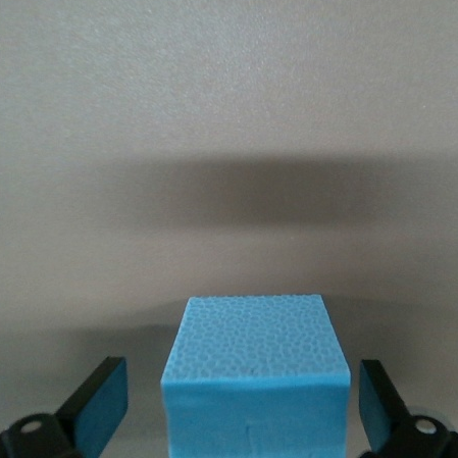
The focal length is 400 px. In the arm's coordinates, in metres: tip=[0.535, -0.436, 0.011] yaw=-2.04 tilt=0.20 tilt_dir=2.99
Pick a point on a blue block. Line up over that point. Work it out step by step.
Blue block: at (256, 377)
Where the gripper would land: (244, 367)
Offset right in the image ≈ 0.005 m
Offset up in the image ≈ 0.021 m (measured in the arm's xy plane; from this camera angle, the point appears below the landing spot)
Image right, in the arm's axes = (cos(yaw), sin(yaw)) = (cos(-2.04), sin(-2.04)) = (-0.452, -0.892)
Image up, in the arm's axes = (-sin(yaw), cos(yaw)) = (0.892, -0.452)
Move = offset right · image right + offset up · image up = 0.005 · (-0.452, -0.892) + 0.021 · (0.892, -0.452) = (0.016, -0.014) m
Target = tip + move = (0.535, -0.436) + (0.016, -0.014) = (0.551, -0.450) m
Distance to move = √(0.016² + (-0.014)²) = 0.021 m
Lined up already (within 0.02 m)? 0.021 ≥ 0.02, so no
